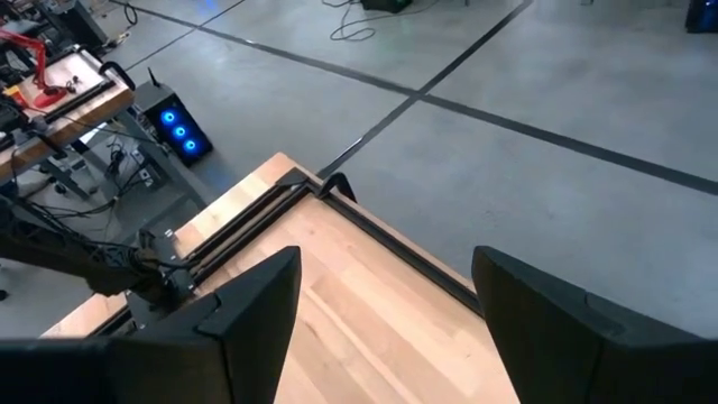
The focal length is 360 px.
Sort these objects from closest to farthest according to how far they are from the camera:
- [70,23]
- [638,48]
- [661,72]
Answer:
[661,72] < [638,48] < [70,23]

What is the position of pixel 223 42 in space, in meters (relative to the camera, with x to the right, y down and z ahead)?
(-1.511, -1.785, 4.105)

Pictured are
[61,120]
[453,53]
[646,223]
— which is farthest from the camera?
[453,53]

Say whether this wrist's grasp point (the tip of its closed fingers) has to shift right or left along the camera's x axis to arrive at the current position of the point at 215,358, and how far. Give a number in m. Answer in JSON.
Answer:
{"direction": "left", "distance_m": 0.033}

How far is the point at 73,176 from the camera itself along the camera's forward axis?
2.755 metres

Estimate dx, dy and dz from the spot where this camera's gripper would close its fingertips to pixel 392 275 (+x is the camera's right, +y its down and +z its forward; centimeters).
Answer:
(5.0, 11.2, 51.8)

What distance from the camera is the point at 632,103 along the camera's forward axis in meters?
1.856

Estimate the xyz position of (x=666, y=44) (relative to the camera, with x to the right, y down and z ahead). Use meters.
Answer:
(1.777, -0.890, 2.071)

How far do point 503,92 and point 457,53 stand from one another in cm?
62.2

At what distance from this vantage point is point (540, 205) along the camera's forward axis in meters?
1.618

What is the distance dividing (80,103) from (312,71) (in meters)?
1.799

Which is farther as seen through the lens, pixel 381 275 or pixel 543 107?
pixel 543 107

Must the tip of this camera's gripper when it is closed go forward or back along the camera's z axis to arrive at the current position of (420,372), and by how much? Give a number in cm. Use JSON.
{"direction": "forward", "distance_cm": 40.6}

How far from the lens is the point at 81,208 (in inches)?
95.92

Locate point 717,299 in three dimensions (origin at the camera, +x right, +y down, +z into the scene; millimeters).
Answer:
(1190, 329, 1196)

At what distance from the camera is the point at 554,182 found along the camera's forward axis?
66.01 inches

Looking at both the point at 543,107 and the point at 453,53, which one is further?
the point at 453,53

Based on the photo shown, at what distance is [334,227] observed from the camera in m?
0.733

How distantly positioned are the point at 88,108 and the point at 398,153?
1513 millimetres

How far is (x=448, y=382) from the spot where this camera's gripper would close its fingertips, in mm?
465

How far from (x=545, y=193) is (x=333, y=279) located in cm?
135.2

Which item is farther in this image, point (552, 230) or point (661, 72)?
point (661, 72)

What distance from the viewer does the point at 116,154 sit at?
2.513 meters

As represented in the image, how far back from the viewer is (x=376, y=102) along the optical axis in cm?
250.0

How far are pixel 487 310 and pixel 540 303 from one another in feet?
0.086

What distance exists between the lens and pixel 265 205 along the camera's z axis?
2.667ft

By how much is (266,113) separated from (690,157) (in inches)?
99.45
